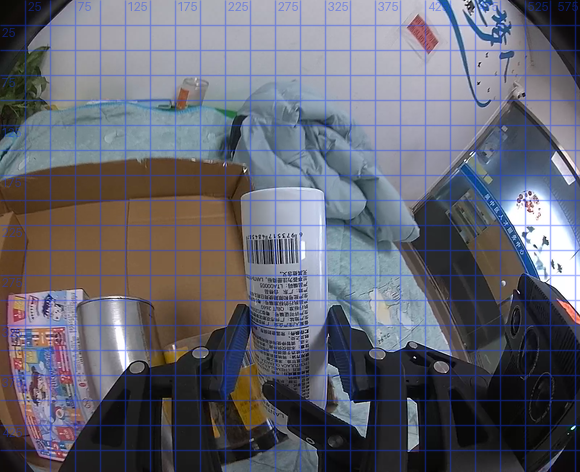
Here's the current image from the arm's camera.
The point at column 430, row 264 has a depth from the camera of 2477 millimetres.
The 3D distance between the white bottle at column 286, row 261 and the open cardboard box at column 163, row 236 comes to 298 millimetres.
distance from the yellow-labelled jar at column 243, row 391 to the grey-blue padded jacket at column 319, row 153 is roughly 482 millimetres
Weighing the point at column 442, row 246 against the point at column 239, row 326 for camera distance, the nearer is the point at column 239, row 326.
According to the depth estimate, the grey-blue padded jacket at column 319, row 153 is 478 millimetres from the camera.
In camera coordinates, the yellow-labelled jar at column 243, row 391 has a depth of 175 millimetres.
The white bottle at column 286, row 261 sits 100 millimetres from the camera.
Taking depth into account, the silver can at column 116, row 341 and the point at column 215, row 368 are 153 millimetres apart.
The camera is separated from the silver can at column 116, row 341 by 143 millimetres.
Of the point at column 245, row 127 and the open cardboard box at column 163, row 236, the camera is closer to the open cardboard box at column 163, row 236.
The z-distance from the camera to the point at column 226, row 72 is 629 millimetres.
